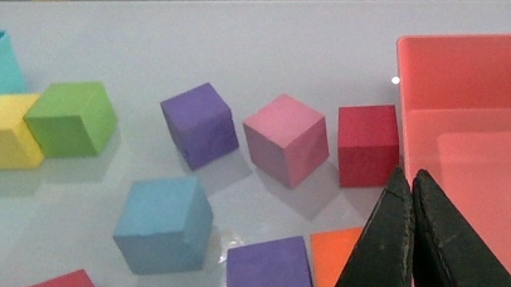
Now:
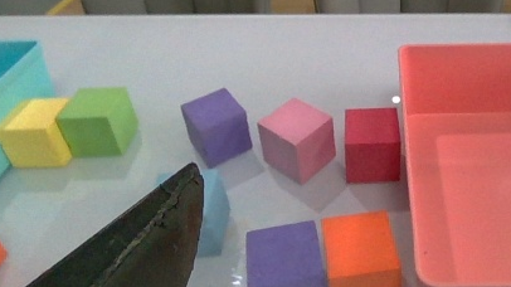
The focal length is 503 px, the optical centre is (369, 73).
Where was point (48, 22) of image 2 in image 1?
[21, 8]
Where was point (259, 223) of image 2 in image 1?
[244, 235]
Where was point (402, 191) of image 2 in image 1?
hidden
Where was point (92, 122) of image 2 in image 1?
[64, 121]
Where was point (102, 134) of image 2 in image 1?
[75, 133]
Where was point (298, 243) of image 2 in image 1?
[285, 263]
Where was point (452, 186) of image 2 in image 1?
[455, 192]
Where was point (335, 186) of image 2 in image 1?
[328, 191]
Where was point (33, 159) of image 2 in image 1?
[1, 161]
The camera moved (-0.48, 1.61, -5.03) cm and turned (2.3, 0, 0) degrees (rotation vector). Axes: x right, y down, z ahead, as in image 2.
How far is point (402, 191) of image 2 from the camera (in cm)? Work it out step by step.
In image 1: hidden, so can't triangulate
Estimated depth ≈ 56.0 cm
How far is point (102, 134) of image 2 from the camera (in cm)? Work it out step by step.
In image 1: (75, 133)
Lens distortion: small
With the camera's turn undone = (75, 133) rotated by (-2.3, 0, 0) degrees = (73, 154)
Shift in x = 73 − 102 = -29 px
Pixels from centre = 73 − 369 = -296 px
Depth = (focal length × move right − pixels from centre × move ahead) / shift = (503 × (-0.48) − (-296) × (-5.03)) / (-29) = (-241.44 − 1488.88) / (-29) = -1730.32 / (-29) = 59.7 cm
